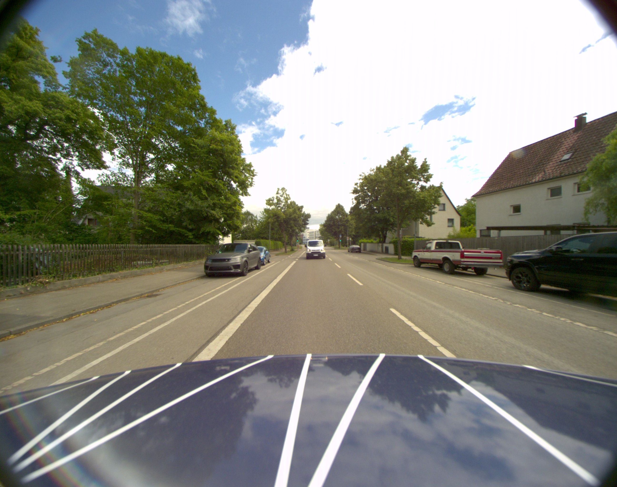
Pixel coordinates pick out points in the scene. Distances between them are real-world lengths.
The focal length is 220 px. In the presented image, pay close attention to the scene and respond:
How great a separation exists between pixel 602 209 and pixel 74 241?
1341 inches

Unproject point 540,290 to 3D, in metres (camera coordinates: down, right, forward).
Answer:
(1.42, 7.35, 6.91)

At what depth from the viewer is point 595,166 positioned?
10394mm

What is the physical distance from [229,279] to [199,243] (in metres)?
7.77

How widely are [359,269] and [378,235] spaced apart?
2515cm

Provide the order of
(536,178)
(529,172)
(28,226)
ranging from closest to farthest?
(28,226) → (536,178) → (529,172)

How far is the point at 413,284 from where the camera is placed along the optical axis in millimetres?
8944

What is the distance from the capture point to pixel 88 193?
1693 centimetres

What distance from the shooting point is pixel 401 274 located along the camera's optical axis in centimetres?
1154

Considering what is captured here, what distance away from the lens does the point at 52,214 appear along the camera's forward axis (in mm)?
16420

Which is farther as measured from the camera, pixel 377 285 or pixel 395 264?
pixel 395 264

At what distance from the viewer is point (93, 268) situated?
26.6 ft

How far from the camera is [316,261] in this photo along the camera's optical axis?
1945 centimetres

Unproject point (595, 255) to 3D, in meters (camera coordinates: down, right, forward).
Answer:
(0.24, 7.31, 5.55)

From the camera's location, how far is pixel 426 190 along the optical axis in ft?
64.7

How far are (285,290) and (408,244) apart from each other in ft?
86.6

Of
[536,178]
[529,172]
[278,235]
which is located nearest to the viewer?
[536,178]

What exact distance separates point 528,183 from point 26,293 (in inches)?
1101

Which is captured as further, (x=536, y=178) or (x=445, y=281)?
(x=536, y=178)

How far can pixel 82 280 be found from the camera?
302 inches

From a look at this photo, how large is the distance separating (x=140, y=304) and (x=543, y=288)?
12309mm

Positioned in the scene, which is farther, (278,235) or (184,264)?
(278,235)

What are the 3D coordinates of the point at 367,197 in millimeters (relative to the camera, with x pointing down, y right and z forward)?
(-7850, 9413, 35195)
